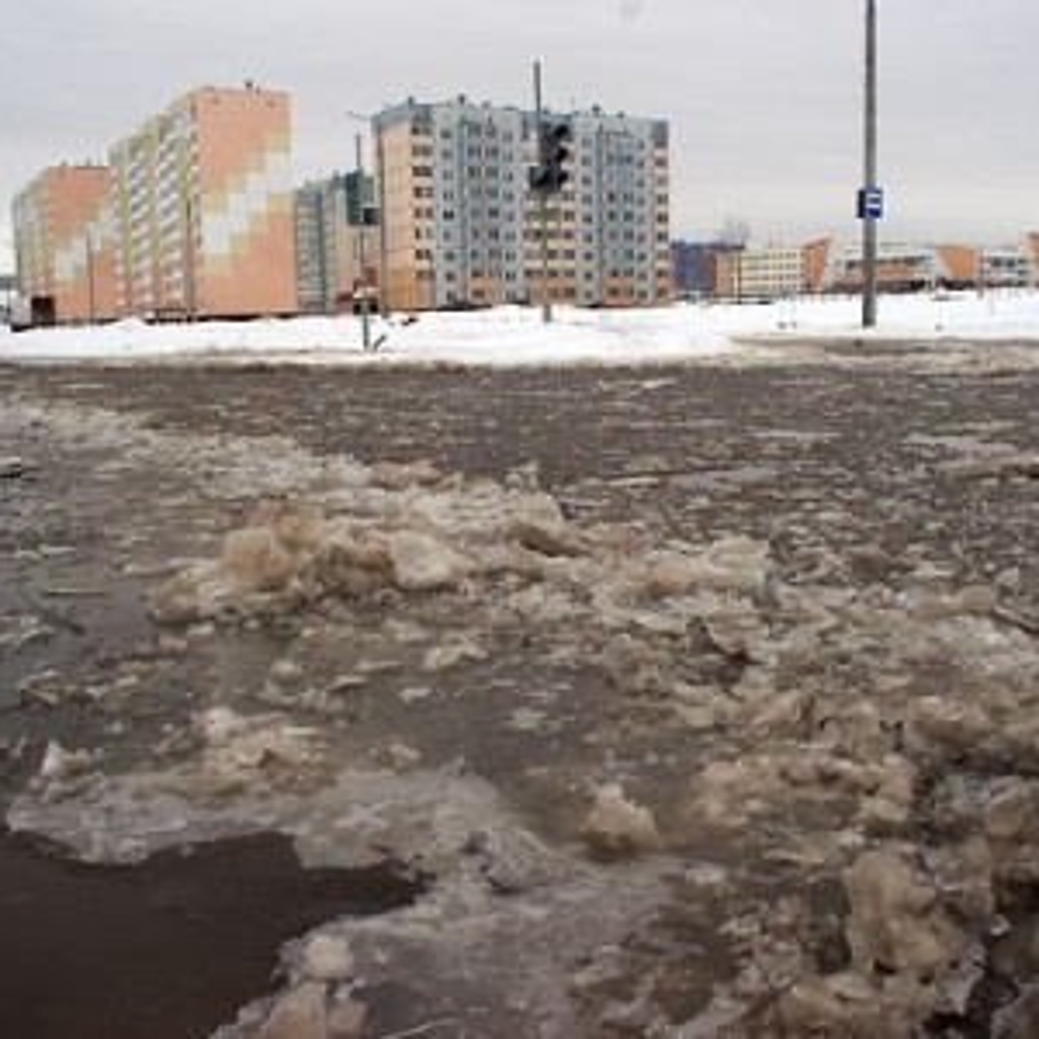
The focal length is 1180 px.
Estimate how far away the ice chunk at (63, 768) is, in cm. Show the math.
Endpoints: (27, 790), (99, 753)
Physical size ≈ 19.2 cm
Size in the image = sqrt((99 - 27)^2 + (790 - 753)^2) = 81 px
Depth = focal length * physical size / size in the image = 1180 * 19.2 / 81 = 279.7 cm
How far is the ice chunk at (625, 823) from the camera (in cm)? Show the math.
Endpoints: (581, 832), (659, 833)
Physical size ≈ 15.9 cm
Size in the image = sqrt((659 - 581)^2 + (833 - 832)^2) = 78 px
Depth = focal length * physical size / size in the image = 1180 * 15.9 / 78 = 240.5 cm
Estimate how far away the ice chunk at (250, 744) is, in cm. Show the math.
Endpoints: (197, 751), (325, 743)
Physical size ≈ 31.1 cm
Size in the image = sqrt((325 - 197)^2 + (751 - 743)^2) = 128 px
Depth = focal length * physical size / size in the image = 1180 * 31.1 / 128 = 286.7 cm
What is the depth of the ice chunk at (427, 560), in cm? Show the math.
Endpoints: (390, 562), (468, 562)
Physical size ≈ 30.6 cm
Size in the image = 468 - 390 = 78 px
Depth = focal length * physical size / size in the image = 1180 * 30.6 / 78 = 462.9 cm
